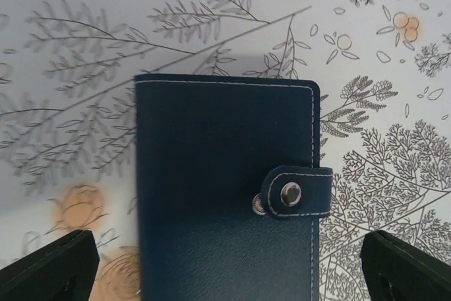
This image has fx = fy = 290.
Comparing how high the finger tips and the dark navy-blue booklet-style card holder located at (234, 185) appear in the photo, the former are lower.
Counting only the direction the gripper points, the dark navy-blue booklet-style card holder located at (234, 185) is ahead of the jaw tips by 2.6 cm.
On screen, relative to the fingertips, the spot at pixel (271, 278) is lower.
